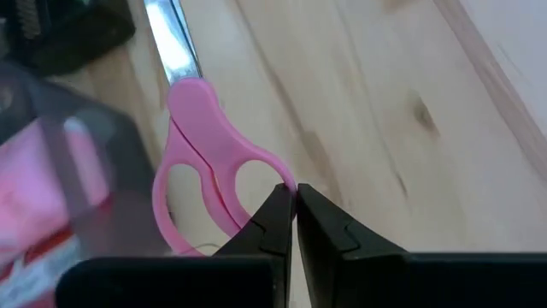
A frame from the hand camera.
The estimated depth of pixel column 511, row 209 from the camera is 5.9 inches.
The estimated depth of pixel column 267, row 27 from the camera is 7.7 inches.
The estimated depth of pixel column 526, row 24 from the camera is 6.0 inches.
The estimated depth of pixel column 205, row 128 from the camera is 4.2 inches.
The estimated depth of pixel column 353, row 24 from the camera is 7.0 inches.
